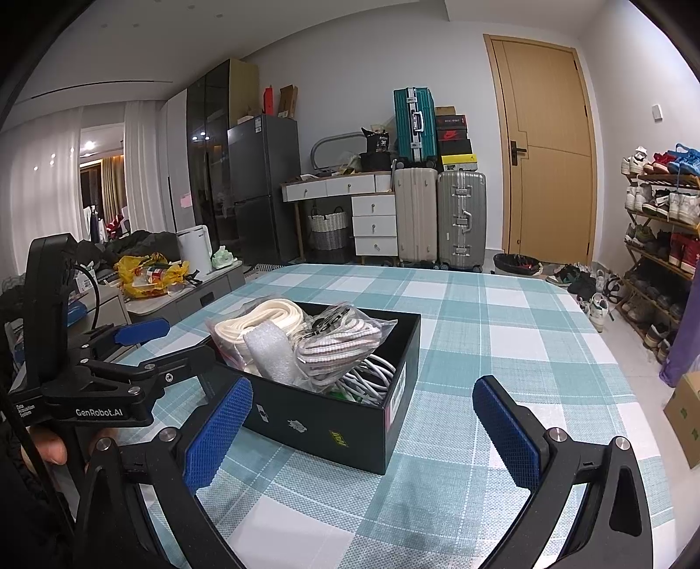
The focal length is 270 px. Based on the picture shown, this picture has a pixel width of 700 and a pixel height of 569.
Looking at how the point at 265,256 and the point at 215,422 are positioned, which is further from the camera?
the point at 265,256

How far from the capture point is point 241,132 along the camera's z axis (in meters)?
2.032

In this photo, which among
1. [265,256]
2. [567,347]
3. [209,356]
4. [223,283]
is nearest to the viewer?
[209,356]

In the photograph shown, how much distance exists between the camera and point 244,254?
104.27 inches

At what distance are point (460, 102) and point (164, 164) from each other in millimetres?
3635

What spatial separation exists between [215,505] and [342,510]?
9.8cm

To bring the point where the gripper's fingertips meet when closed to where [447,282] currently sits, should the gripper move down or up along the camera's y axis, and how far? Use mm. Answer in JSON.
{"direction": "up", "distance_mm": 77}

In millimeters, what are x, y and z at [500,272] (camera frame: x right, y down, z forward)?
(672, -147, 1181)

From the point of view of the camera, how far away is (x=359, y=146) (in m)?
2.146

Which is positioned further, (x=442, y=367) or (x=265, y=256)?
(x=265, y=256)

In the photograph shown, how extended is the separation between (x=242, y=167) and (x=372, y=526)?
280.2 centimetres

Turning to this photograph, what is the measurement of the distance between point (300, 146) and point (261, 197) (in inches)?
27.40

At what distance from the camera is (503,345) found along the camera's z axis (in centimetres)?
31.1

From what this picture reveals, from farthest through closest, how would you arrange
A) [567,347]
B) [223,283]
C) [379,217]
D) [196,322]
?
[379,217]
[223,283]
[196,322]
[567,347]

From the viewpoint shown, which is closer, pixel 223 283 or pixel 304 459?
pixel 304 459

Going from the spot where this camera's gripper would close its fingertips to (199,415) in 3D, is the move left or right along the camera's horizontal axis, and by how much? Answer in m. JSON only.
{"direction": "left", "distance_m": 0.056}

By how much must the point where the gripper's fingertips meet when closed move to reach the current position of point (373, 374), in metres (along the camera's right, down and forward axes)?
(0.008, 0.020, 0.078)

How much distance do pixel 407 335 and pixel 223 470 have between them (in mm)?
208

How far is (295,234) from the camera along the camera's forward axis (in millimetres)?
2520

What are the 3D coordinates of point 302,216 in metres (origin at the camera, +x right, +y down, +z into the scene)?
(-0.580, -0.834, 2.441)

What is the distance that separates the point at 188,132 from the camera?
2.332 meters

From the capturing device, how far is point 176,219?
2.925 metres

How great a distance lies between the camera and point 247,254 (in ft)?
8.604

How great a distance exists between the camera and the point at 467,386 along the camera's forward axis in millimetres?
254

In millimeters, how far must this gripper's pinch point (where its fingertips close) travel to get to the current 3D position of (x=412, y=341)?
90

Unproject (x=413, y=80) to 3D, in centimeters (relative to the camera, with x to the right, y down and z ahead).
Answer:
(45.1, -196.5, 173.9)

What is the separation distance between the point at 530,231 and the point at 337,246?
5.815 feet
